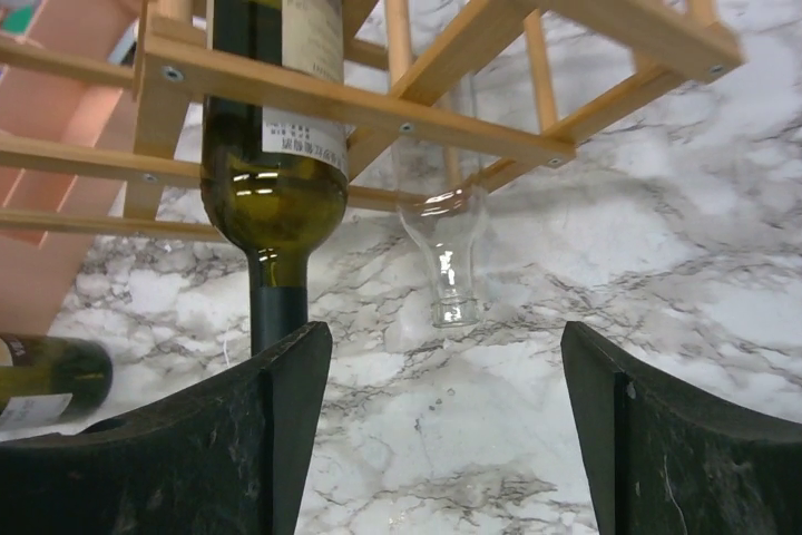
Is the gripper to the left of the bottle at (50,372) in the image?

no

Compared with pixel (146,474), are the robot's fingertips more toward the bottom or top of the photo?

top

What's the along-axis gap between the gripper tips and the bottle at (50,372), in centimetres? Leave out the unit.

9.7

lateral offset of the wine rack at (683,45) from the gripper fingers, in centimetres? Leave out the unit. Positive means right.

9.9

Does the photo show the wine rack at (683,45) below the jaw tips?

no

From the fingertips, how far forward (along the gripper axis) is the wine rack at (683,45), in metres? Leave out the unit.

0.124

